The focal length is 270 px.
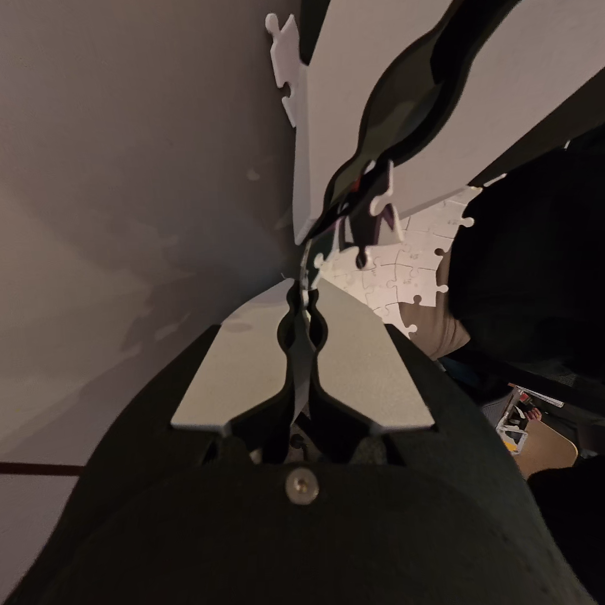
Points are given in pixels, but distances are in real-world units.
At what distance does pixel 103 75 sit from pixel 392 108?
0.482ft

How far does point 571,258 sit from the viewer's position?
0.749ft

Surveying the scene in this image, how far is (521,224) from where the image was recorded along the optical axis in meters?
0.251

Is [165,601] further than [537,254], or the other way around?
[537,254]

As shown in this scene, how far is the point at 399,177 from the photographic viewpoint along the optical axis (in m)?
0.083

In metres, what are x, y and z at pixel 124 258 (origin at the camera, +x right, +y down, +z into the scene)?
(-0.067, -0.016, 0.101)

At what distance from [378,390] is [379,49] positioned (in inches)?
3.34

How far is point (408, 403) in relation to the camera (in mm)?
68

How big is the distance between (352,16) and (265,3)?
0.228 ft

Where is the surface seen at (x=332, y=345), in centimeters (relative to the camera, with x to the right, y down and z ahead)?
(1.0, 1.4, 8.6)

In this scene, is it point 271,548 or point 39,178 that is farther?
point 39,178

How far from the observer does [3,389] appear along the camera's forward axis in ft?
0.301

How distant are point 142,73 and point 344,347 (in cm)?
11.1

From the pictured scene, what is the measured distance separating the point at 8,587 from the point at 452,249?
1.348 ft

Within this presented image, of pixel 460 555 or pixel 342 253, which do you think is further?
pixel 342 253

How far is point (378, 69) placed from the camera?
2.62 inches

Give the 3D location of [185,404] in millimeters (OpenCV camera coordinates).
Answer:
(-29, 26, 68)

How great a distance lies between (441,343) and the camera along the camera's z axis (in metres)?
0.359

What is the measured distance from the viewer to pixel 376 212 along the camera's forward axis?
7.6 cm

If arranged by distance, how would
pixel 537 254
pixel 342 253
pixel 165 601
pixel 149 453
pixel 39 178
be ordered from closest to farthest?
1. pixel 165 601
2. pixel 149 453
3. pixel 39 178
4. pixel 342 253
5. pixel 537 254

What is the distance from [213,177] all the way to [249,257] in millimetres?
39

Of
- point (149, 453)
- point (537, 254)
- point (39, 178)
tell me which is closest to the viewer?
point (149, 453)

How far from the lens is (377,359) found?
0.080 m
